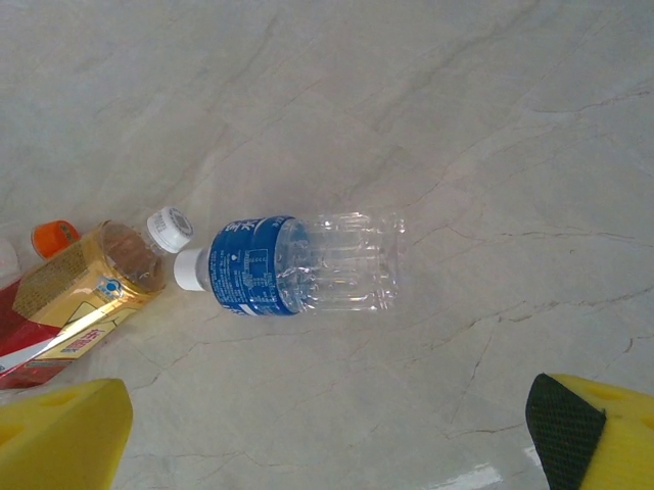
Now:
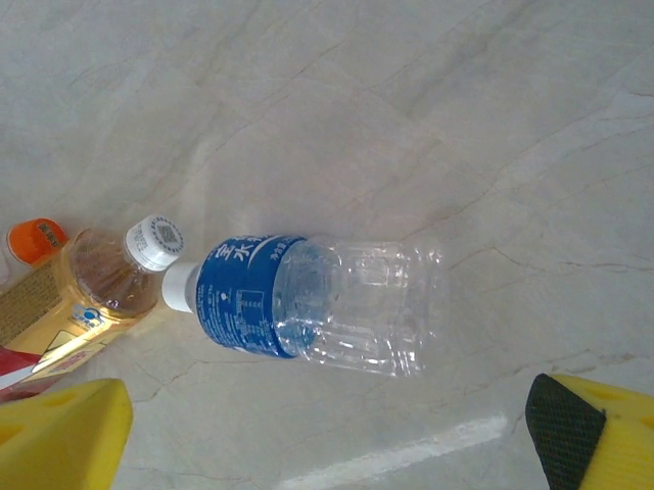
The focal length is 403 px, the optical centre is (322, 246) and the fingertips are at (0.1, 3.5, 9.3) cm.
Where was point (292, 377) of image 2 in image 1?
[285, 349]
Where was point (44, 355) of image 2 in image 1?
[63, 328]
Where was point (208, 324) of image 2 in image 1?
[219, 283]
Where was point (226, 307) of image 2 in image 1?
[235, 266]
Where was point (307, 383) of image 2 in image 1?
[297, 353]
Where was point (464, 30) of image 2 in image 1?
[413, 69]
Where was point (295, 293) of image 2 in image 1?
[293, 251]
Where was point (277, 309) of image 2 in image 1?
[278, 262]
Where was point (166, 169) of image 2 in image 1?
[177, 178]
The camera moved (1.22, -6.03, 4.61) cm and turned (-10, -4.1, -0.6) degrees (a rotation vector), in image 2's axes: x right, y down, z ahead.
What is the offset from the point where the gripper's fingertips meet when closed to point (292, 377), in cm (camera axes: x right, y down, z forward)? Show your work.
In image 1: (285, 349)
Lens distortion: small
With the camera's turn undone = (285, 349) rotated by (10, 4.1, 0.6) degrees = (314, 276)
Parallax in y = 276 - 377 = -101 px
Pixels from centre = 276 - 246 = 30 px
Depth = (focal length * move down - pixels from centre * move ahead) / parallax = (403 * (-6.03) - 30 * 4.61) / (-101) = (-2430.09 - 138.3) / (-101) = -2568.39 / (-101) = 25.4 cm
Right of the camera = (x - centre x) * depth / focal length = (292 - 322) * 25.4 / 403 = -1.9 cm
Down from the camera = (y - centre y) * depth / focal length = (377 - 246) * 25.4 / 403 = 8.3 cm
From the fingertips = (right, down, depth) - fingertips = (-1.9, 8.3, 25.4) - (0.1, 3.5, 9.3) = (-2.0, 4.8, 16.1) cm
Between the fingers? no
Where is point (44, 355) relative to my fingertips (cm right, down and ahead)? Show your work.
In image 1: (63, 328)
Lens distortion: small
With the camera's turn undone = (63, 328) rotated by (10, 4.1, 0.6) degrees = (106, 252)
Parallax in y = 252 - 355 = -103 px
Pixels from centre = 252 - 246 = 6 px
Depth = (focal length * move down - pixels from centre * move ahead) / parallax = (403 * (-6.03) - 6 * 4.61) / (-103) = (-2430.09 - 27.66) / (-103) = -2457.75 / (-103) = 23.9 cm
Right of the camera ≈ -16.7 cm
Down from the camera ≈ 6.6 cm
From the fingertips = (right, down, depth) - fingertips = (-16.7, 6.6, 23.9) - (0.1, 3.5, 9.3) = (-16.8, 3.1, 14.6) cm
Between the fingers? no
